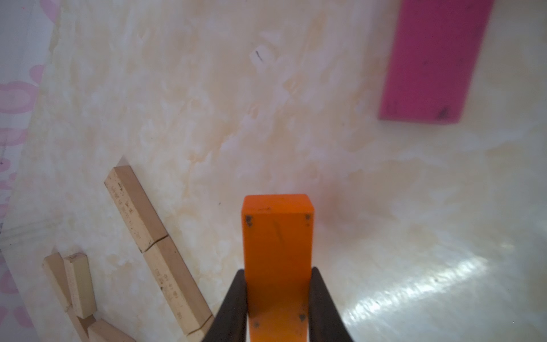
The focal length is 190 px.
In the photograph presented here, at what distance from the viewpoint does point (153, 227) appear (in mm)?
173

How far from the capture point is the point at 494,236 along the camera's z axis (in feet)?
0.285

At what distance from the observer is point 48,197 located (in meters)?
0.278

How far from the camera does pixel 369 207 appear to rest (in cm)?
10.6

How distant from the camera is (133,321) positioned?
22.5cm

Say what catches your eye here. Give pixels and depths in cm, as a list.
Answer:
- orange block [278,233]: 7.1 cm

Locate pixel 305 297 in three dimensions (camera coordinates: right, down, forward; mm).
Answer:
(14, 49, 79)

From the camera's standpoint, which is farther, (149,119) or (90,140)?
(90,140)

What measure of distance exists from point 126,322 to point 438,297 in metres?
0.314

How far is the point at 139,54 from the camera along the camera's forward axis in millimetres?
163

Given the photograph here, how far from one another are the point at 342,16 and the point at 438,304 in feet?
0.485

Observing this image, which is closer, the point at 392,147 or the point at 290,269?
the point at 290,269

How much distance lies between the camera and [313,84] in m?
0.110

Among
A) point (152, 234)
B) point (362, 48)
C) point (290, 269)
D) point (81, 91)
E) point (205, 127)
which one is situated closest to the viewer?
point (290, 269)

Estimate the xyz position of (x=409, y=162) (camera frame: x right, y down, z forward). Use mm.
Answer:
(70, -4, 96)

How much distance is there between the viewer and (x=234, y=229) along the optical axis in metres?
0.146

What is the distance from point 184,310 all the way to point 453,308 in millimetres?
184

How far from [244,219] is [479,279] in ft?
0.378
